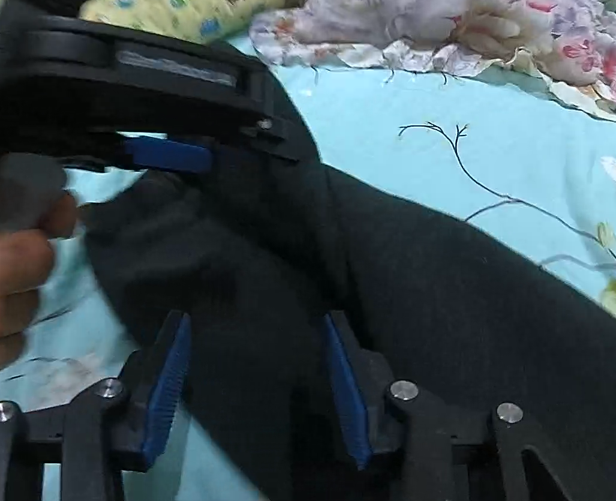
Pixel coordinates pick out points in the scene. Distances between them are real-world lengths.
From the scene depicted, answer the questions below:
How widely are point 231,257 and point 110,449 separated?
6.36 inches

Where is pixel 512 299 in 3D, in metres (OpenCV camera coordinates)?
(0.087, 0.021, 0.138)

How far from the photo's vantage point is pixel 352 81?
13.37 inches

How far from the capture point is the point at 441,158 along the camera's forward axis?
0.808ft

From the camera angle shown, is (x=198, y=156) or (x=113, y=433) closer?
(x=113, y=433)

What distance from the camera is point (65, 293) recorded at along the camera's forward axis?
0.237 meters

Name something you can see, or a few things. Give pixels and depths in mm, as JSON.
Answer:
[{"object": "pants", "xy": [469, 309], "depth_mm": 141}]

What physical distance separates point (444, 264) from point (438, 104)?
190 millimetres

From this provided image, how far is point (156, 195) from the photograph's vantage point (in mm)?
275

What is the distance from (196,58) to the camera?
0.315 feet

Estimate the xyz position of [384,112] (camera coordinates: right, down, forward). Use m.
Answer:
(0.068, -0.116, 0.296)

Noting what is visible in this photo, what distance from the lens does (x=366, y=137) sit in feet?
0.920

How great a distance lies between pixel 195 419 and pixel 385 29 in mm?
402

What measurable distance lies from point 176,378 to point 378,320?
0.085m

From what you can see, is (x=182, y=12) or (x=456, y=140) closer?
(x=456, y=140)

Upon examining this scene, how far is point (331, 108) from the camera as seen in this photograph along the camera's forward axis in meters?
0.317

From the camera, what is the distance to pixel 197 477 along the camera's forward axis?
0.141 metres

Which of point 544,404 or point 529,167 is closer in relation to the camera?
point 544,404
